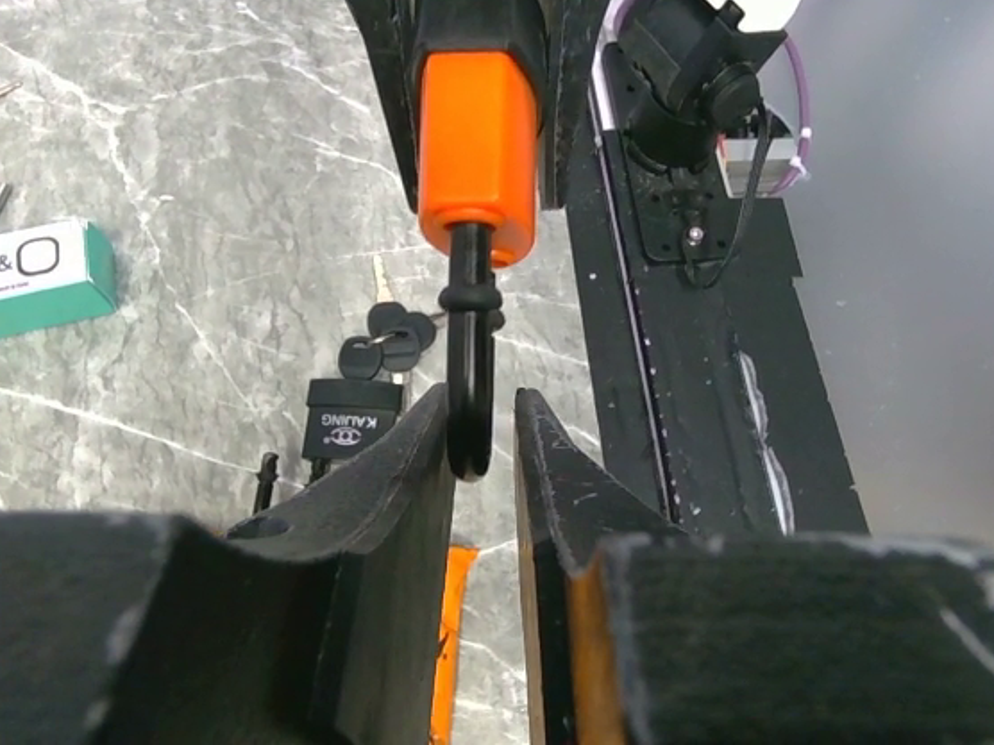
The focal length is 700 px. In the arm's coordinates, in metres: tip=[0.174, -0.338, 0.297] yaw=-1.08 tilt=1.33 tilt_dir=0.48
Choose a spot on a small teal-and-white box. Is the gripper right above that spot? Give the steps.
Small teal-and-white box: pixel (45, 276)
Going straight down, the gripper lands at: (486, 403)
Gap right in the picture ≈ -0.263 m
Gap up in the picture ≈ 0.149 m
Picture right, in the arm's axes = (cos(yaw), sin(yaw)) = (cos(-1.08), sin(-1.08)) = (0.471, -0.882)
Picture up, in the arm's axes = (-sin(yaw), cos(yaw)) = (0.882, 0.471)
Move = gap right × picture right + gap up × picture up = -0.263 × (0.471, -0.882) + 0.149 × (0.882, 0.471) = (0.008, 0.302) m
New position = tip + move = (0.174, -0.338) + (0.008, 0.302) = (0.182, -0.036) m
Length of the move = √(0.008² + 0.302²) = 0.302 m
Lined up (within 0.02 m)? 0.302 ≥ 0.02, so no
